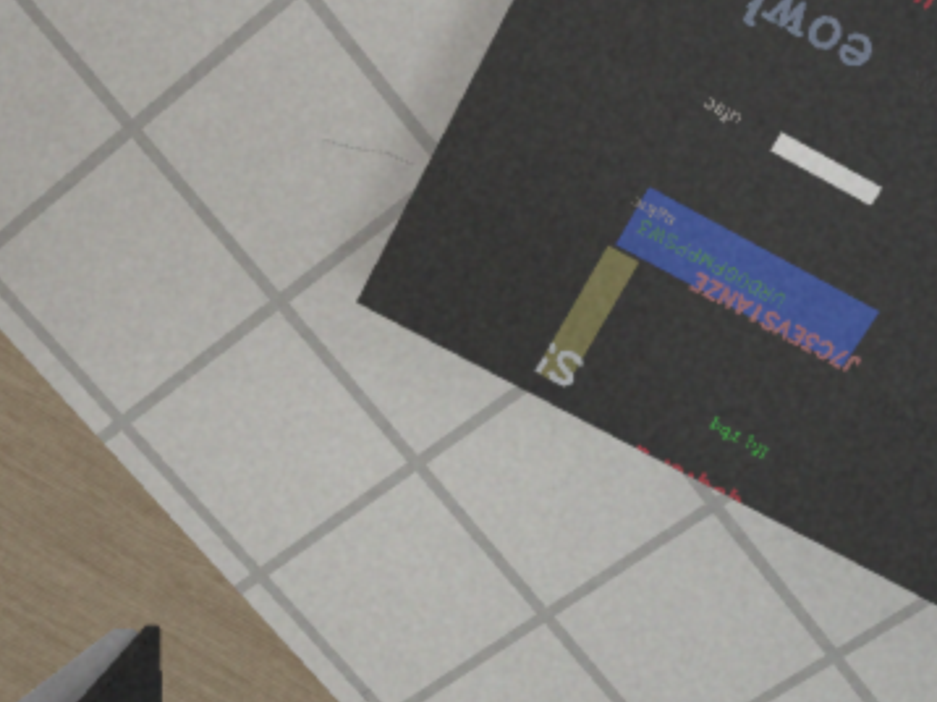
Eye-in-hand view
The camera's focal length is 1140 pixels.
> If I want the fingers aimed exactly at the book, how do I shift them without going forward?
Slide 6.9 centimeters to the right and 6.2 centimeters up.
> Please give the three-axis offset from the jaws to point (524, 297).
0.7 centimeters to the left, 3.6 centimeters up and 10.0 centimeters forward, relative to the hand.
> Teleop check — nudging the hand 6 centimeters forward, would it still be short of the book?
Yes
